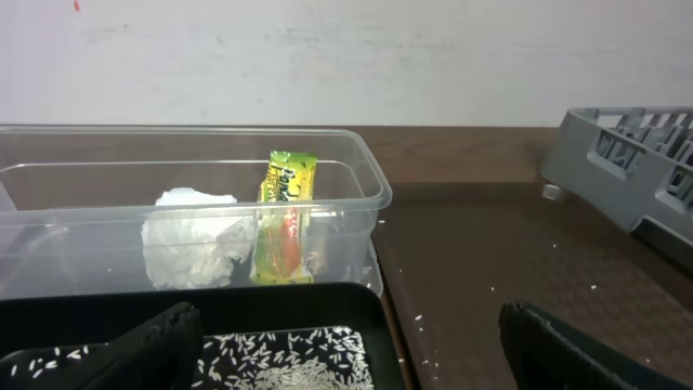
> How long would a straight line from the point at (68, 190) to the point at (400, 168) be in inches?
15.1 inches
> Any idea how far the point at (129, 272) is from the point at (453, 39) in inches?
21.9 inches
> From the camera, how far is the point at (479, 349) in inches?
10.6 inches
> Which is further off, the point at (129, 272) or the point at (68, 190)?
the point at (68, 190)
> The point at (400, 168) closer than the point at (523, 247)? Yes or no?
no
